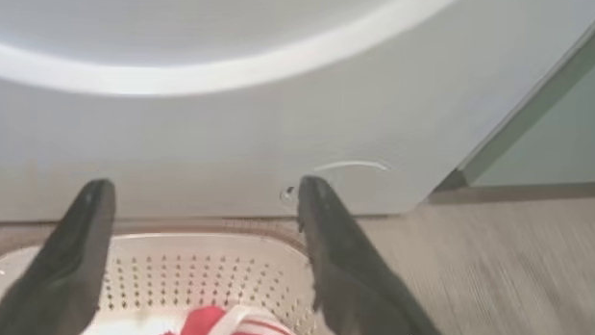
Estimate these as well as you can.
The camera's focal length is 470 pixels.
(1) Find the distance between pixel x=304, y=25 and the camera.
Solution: roughly 31.8cm
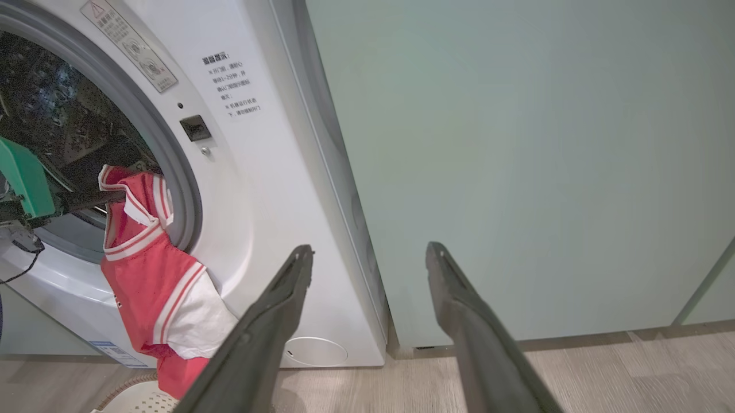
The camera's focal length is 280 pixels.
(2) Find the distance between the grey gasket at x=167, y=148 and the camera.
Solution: roughly 28.0cm
